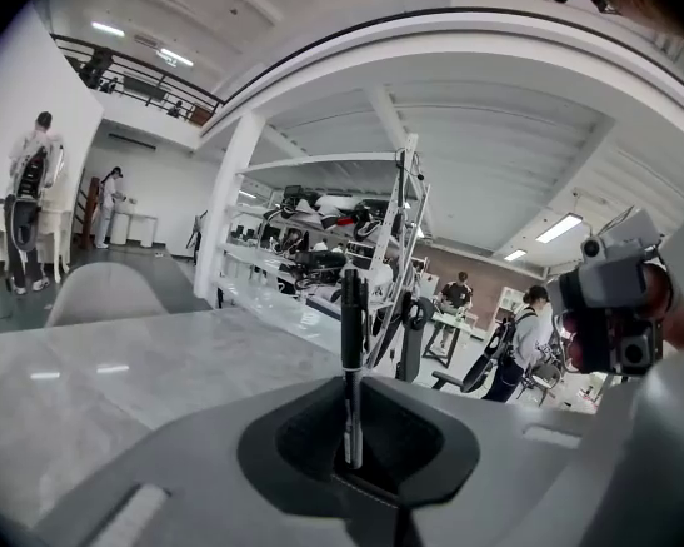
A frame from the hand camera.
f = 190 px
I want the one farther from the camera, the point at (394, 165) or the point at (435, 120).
point at (435, 120)
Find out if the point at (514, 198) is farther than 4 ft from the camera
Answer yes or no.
yes
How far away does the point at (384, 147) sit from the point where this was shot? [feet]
8.3
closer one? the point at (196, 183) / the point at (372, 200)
point at (372, 200)
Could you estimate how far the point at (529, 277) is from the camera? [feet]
12.7
